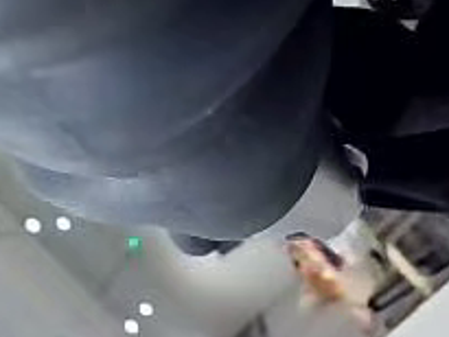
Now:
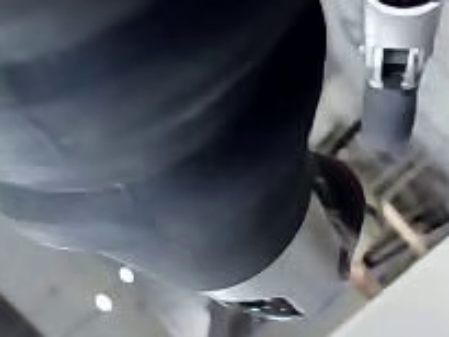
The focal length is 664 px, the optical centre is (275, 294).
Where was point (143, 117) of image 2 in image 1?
on the gripper
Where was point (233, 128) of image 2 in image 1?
on the gripper
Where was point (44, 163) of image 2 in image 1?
on the gripper
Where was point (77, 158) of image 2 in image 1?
on the gripper
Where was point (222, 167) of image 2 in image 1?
on the gripper
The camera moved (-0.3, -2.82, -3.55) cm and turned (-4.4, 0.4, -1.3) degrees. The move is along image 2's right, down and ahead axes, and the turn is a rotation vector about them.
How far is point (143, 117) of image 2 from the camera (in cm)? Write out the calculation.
In image 1: it moves with the camera, so can't triangulate
Depth ≈ 5.8 cm
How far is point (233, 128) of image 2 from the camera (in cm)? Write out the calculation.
In image 1: it moves with the camera, so can't triangulate
Depth ≈ 6.7 cm
